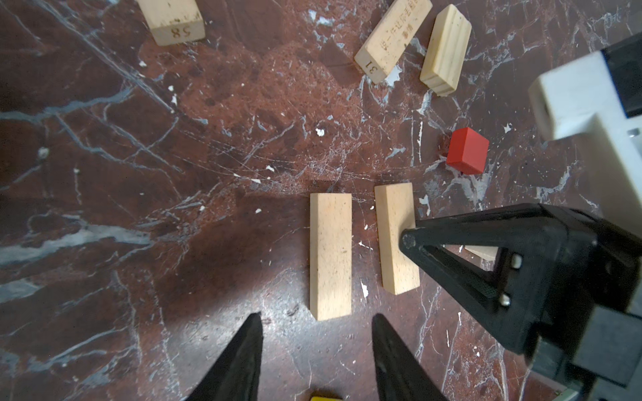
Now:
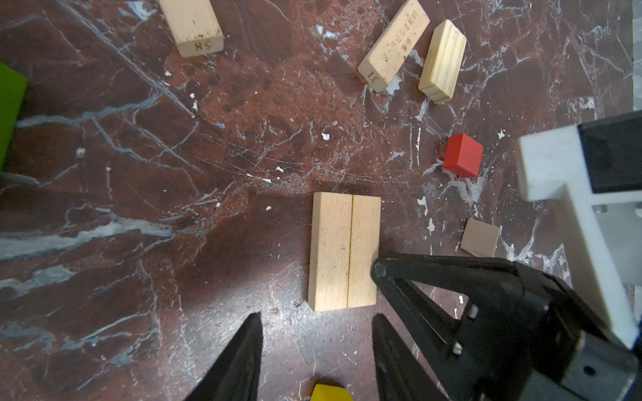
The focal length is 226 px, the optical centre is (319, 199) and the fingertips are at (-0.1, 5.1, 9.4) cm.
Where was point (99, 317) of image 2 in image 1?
[69, 335]
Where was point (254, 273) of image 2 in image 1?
[243, 282]
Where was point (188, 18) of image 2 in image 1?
[163, 1]
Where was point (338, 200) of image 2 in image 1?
[337, 200]
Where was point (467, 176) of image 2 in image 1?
[472, 173]
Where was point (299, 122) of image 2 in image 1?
[291, 116]
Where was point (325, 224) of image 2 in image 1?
[324, 227]
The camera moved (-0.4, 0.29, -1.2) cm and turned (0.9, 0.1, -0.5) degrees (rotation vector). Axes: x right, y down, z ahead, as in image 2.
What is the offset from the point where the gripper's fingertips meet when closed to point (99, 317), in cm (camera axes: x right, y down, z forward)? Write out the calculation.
Same point in image 1: (69, 335)
Lens distortion: small
Without the rotation = (69, 335) rotated by (-0.9, -0.1, 0.5) degrees = (65, 338)
Parallax in x = 65 − 99 = -34 px
Pixels from centre = 65 − 319 = -254 px
Depth = (focal length × move right − pixels from centre × move ahead) ÷ parallax = (226 × (-0.4) − (-254) × (-1.2)) ÷ (-34) = (-90.4 − 304.8) ÷ (-34) = -395.2 ÷ (-34) = 11.6 cm
Right of the camera ≈ -11.4 cm
Down from the camera ≈ 5.7 cm
Offset = (right, down, depth) − fingertips = (-11.4, 5.7, 11.6) − (-0.1, 5.1, 9.4) = (-11.3, 0.6, 2.2) cm
Between the fingers? no
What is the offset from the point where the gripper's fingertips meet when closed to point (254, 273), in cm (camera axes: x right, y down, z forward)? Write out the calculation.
Same point in image 1: (243, 282)
Lens distortion: small
Without the rotation = (243, 282) rotated by (-0.9, -0.1, 0.5) degrees = (241, 285)
Parallax in x = 241 − 254 = -13 px
Pixels from centre = 241 − 319 = -78 px
Depth = (focal length × move right − pixels from centre × move ahead) ÷ parallax = (226 × (-0.4) − (-78) × (-1.2)) ÷ (-13) = (-90.4 − 93.6) ÷ (-13) = -184 ÷ (-13) = 14.2 cm
Right of the camera ≈ -4.1 cm
Down from the camera ≈ 4.4 cm
Offset = (right, down, depth) − fingertips = (-4.1, 4.4, 14.2) − (-0.1, 5.1, 9.4) = (-4.0, -0.7, 4.8) cm
Between the fingers? no
